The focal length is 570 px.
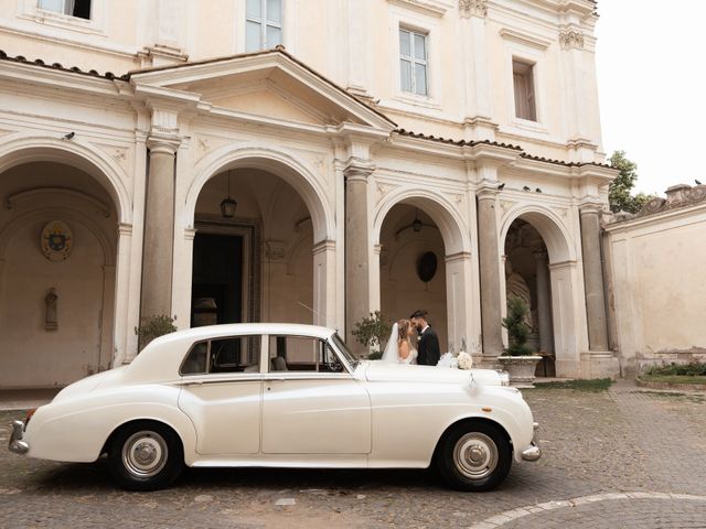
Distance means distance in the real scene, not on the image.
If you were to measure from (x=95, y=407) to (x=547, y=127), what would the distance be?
1489 cm

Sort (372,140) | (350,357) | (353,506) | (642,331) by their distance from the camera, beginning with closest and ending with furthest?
(353,506)
(350,357)
(372,140)
(642,331)

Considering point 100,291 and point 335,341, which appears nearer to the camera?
point 335,341

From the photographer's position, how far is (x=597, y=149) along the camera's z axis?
16.6 m

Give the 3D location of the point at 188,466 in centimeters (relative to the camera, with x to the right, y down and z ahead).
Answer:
(-144, 177, 498)

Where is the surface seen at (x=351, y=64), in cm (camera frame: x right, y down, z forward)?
(-4, -458, 1301)

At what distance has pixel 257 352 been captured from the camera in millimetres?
4914

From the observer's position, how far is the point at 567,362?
15.3 m

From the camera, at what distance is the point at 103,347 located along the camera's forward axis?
1355 centimetres

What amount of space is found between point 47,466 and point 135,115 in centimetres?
705

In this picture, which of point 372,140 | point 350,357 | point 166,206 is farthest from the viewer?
point 372,140

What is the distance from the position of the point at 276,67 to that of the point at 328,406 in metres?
8.27

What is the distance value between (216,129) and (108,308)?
5.52 meters

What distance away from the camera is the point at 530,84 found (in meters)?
16.7

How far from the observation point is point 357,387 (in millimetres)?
4781

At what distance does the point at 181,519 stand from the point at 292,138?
29.7 feet

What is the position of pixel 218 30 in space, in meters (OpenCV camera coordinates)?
(-2.80, -4.90, 11.88)

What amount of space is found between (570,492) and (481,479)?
74 centimetres

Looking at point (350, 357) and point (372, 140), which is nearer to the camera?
point (350, 357)

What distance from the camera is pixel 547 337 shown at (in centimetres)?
1714

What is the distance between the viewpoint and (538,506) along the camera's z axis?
4.28 m

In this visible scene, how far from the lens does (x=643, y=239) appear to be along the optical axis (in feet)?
49.2

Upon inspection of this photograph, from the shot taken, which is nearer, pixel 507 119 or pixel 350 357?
pixel 350 357
